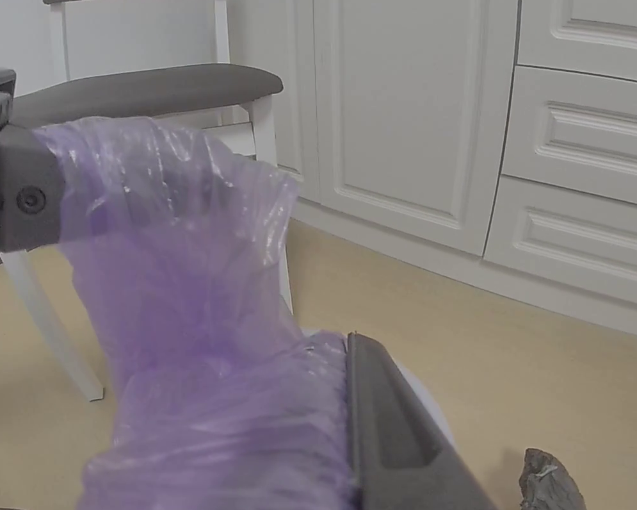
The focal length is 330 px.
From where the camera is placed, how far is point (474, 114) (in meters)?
0.475

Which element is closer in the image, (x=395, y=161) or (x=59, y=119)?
(x=59, y=119)

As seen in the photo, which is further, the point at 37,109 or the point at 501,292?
the point at 501,292

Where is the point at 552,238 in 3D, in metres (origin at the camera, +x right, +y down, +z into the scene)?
(0.402, -0.009, 0.499)

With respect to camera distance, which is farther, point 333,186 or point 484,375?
point 333,186

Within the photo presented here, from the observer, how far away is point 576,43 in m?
0.319

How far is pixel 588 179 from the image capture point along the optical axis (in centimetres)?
40.9

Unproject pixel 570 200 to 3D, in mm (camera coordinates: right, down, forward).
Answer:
(405, -68, 446)

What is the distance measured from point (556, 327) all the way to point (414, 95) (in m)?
0.509

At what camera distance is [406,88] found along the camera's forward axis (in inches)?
20.65

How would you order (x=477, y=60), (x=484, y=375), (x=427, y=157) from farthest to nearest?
(x=427, y=157) > (x=484, y=375) > (x=477, y=60)

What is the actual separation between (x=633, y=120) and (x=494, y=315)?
415 millimetres

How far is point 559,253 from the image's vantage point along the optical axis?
504 millimetres

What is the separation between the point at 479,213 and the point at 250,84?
459 millimetres

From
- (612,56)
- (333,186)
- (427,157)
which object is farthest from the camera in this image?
(333,186)

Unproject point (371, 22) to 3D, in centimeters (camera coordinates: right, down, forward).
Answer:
(9.4, -40.9, 49.1)

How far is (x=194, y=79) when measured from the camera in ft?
0.968

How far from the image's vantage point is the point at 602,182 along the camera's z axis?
1.303ft

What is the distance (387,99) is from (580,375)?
23.41 inches

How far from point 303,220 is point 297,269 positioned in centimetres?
19.4

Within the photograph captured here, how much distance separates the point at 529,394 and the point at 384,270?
38.1 centimetres

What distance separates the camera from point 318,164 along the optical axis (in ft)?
2.477

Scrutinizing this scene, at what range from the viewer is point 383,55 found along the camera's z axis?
1.688 feet
